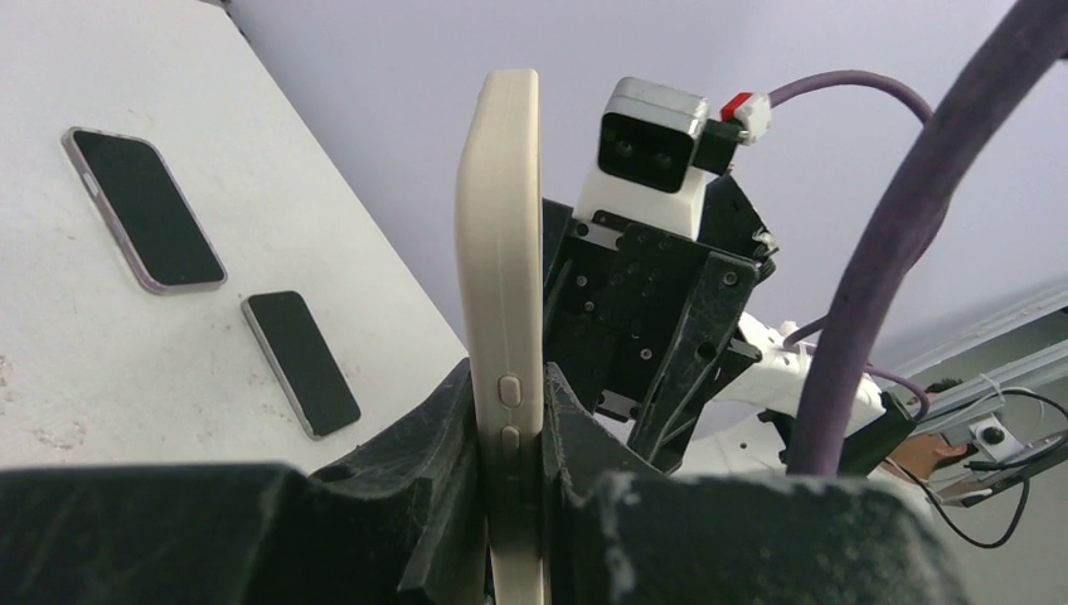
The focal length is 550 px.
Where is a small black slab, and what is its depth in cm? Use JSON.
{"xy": [300, 362], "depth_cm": 50.7}
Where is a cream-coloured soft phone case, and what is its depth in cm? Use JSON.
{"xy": [500, 227], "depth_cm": 7.4}
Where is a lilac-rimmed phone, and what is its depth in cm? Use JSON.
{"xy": [141, 208], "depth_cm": 43.9}
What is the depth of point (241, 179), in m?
0.581
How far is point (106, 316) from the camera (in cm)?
38.0
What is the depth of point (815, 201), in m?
0.769
